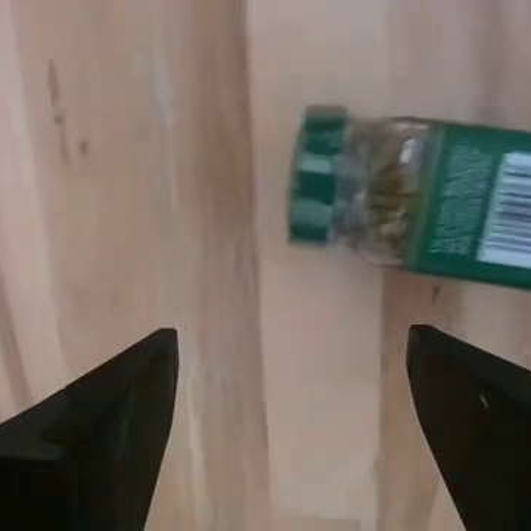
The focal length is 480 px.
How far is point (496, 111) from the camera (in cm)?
15.8
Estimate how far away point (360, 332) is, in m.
0.184
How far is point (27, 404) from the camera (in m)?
0.218
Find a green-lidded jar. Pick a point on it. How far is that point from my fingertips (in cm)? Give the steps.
Where the fingertips would meet: pixel (298, 348), depth ≈ 10.9 cm
Green-lidded jar: pixel (484, 210), depth ≈ 12.3 cm
Ahead = object depth - fingertip depth = 12.3 - 10.9 = 1.4 cm
Right of the fingertips ≈ 4.9 cm
Down from the fingertips ≈ -3.3 cm
Distance = sqrt(ahead^2 + right^2 + down^2) = sqrt(1.4^2 + 4.9^2 + (-3.3)^2) = 6.1 cm
